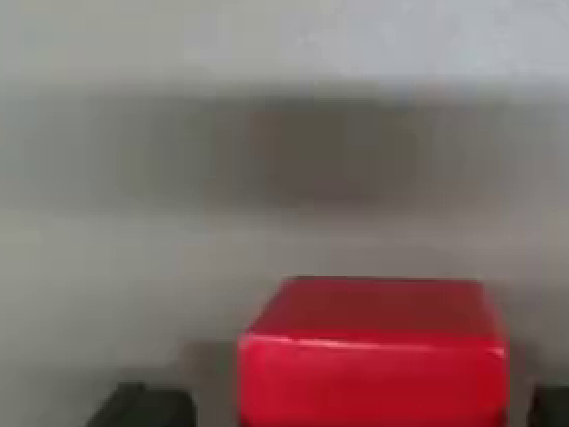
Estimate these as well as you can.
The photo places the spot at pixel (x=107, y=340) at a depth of 200 mm.
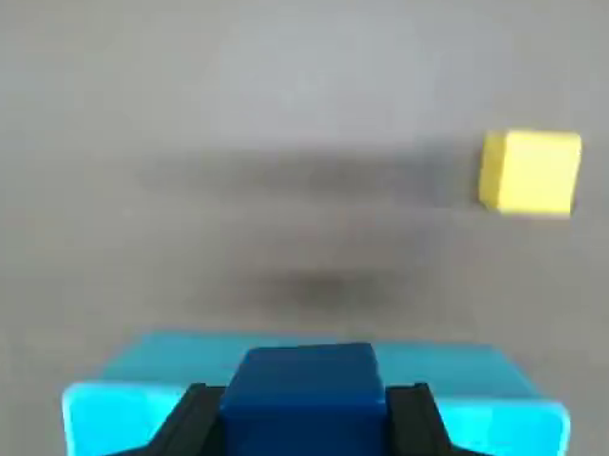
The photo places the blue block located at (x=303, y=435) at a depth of 121 mm.
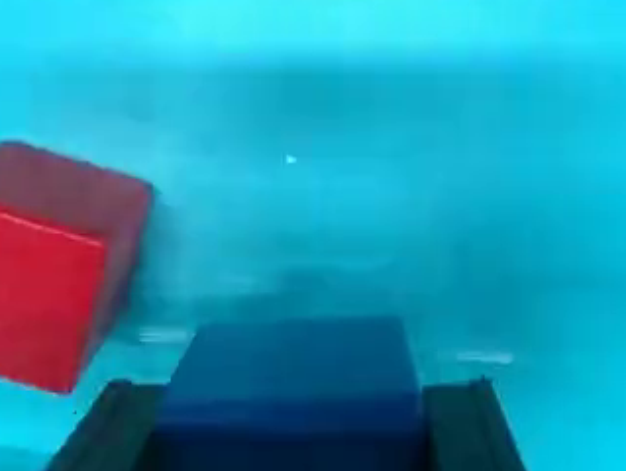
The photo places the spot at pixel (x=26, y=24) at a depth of 223 mm.
